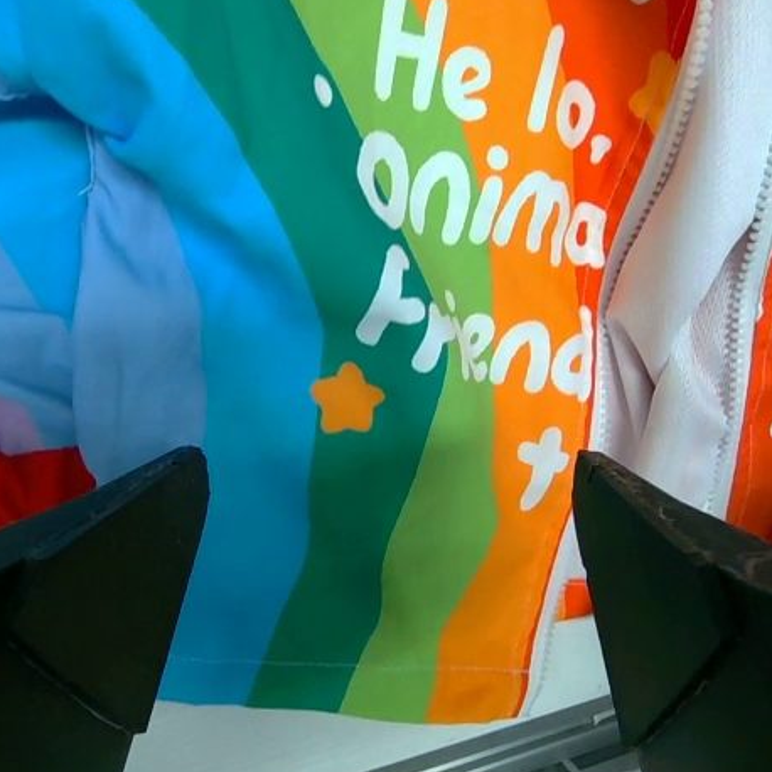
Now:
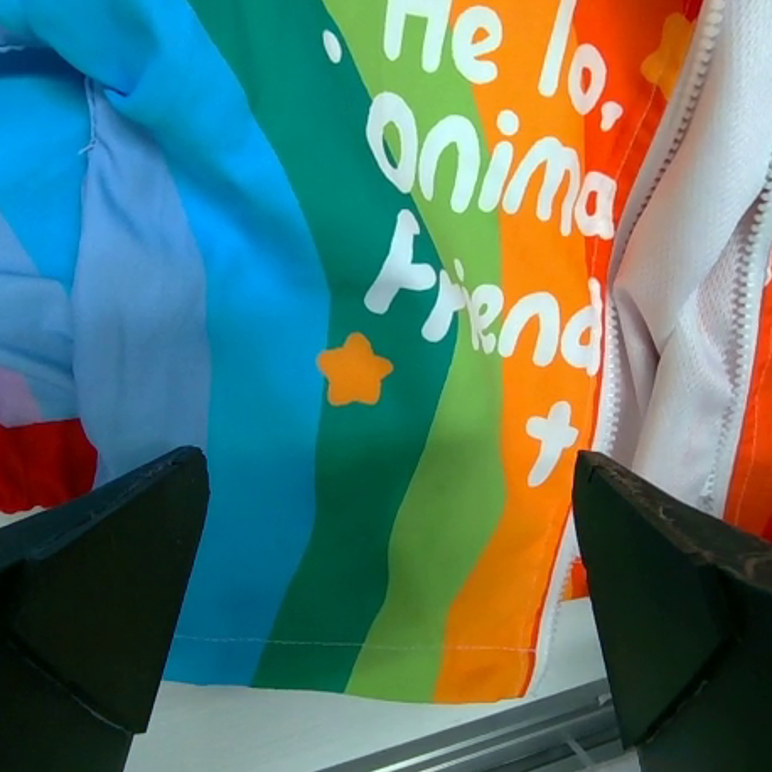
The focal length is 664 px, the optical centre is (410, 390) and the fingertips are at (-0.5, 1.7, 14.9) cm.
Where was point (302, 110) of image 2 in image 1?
[293, 153]
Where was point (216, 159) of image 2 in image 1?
[210, 203]
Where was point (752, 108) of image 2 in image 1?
[737, 148]
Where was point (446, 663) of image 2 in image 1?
[440, 684]
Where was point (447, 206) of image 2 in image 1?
[438, 239]
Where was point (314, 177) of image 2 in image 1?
[305, 217]
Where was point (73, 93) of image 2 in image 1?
[74, 137]
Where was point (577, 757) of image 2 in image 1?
out of view
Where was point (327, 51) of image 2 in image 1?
[318, 95]
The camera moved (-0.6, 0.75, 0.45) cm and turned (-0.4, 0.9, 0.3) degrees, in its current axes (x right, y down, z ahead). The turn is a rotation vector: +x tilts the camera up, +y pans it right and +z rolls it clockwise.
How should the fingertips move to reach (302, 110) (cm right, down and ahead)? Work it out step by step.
Match in image 1: (293, 153)
Lens distortion: small
Without the rotation = (293, 153) rotated by (0.4, -0.9, -0.3) degrees = (281, 148)
Parallax in y = 148 − 110 = 38 px
Pixels from centre = 148 − 390 = -242 px
Depth = (focal length × move down − pixels from centre × move ahead) ÷ parallax = (664 × 0.75 − (-242) × 0.45) ÷ 38 = (498 − (-108.9)) ÷ 38 = 606.9 ÷ 38 = 16.0 cm
Right of the camera = (x − centre x) × depth ÷ focal length = (302 − 410) × 16.0 ÷ 664 = -2.6 cm
Down from the camera = (y − centre y) × depth ÷ focal length = (110 − 390) × 16.0 ÷ 664 = -6.7 cm
From the fingertips = (right, down, depth) − fingertips = (-2.6, -6.7, 16.0) − (-0.5, 1.7, 14.9) = (-2.1, -8.4, 1.1) cm
Would the fingertips close on that exact spot? no
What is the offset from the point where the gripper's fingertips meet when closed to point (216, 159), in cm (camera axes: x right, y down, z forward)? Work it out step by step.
Match in image 1: (210, 203)
Lens distortion: small
Without the rotation = (210, 203) rotated by (0.4, -0.9, -0.3) degrees = (197, 198)
Parallax in y = 198 − 159 = 39 px
Pixels from centre = 198 − 390 = -192 px
Depth = (focal length × move down − pixels from centre × move ahead) ÷ parallax = (664 × 0.75 − (-192) × 0.45) ÷ 39 = (498 − (-86.4)) ÷ 39 = 584.4 ÷ 39 = 15.0 cm
Right of the camera = (x − centre x) × depth ÷ focal length = (216 − 410) × 15.0 ÷ 664 = -4.4 cm
Down from the camera = (y − centre y) × depth ÷ focal length = (159 − 390) × 15.0 ÷ 664 = -5.2 cm
From the fingertips = (right, down, depth) − fingertips = (-4.4, -5.2, 15.0) − (-0.5, 1.7, 14.9) = (-3.9, -6.9, 0.1) cm
Would the fingertips close on that exact spot? no
